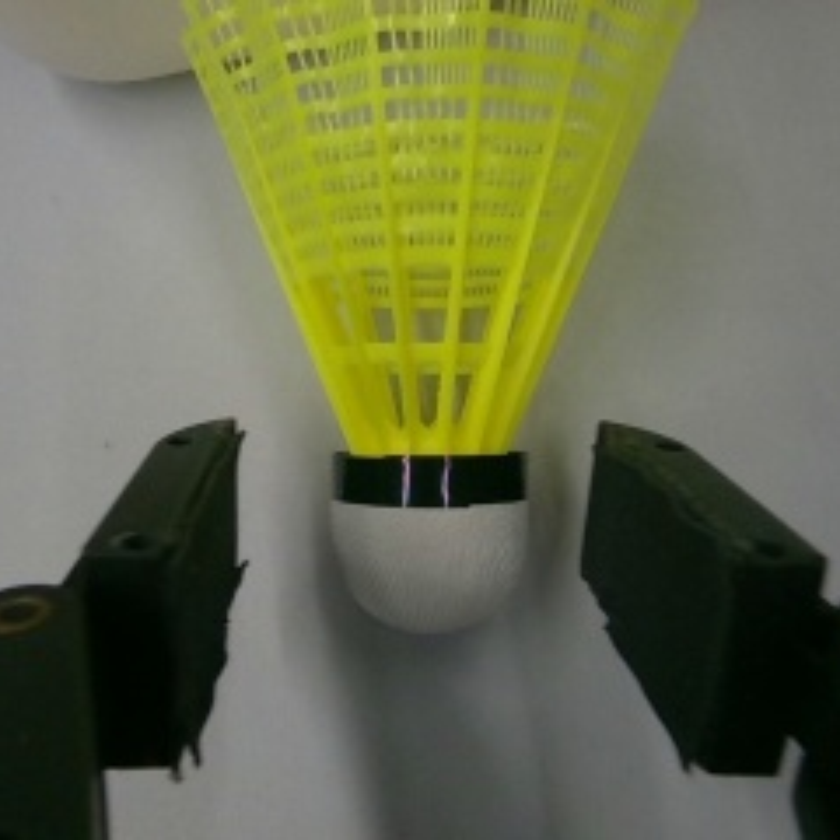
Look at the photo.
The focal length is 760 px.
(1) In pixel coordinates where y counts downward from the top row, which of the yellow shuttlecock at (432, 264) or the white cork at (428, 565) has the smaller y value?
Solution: the yellow shuttlecock
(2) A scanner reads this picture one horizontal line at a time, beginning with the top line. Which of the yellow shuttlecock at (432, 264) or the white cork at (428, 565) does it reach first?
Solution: the yellow shuttlecock
